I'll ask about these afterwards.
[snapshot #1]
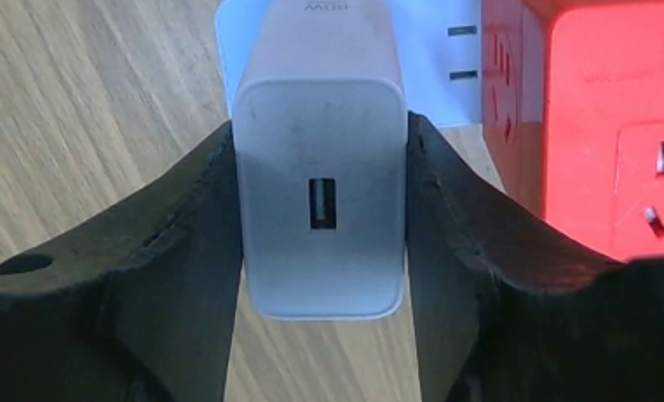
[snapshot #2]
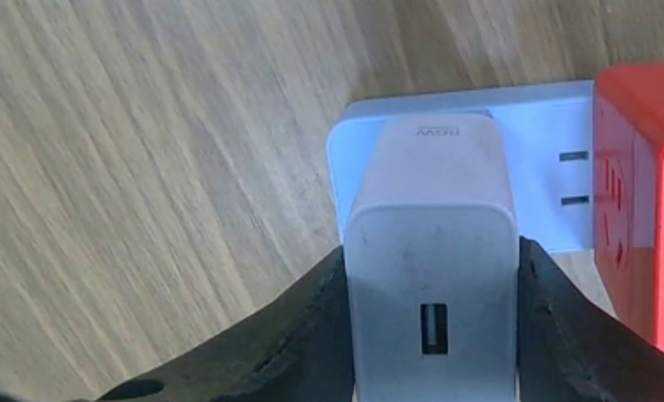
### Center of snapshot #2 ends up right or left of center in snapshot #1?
left

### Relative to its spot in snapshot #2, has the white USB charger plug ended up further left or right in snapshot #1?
left

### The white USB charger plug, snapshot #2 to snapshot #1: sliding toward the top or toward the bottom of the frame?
toward the top

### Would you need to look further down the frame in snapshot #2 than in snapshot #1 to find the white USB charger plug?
yes

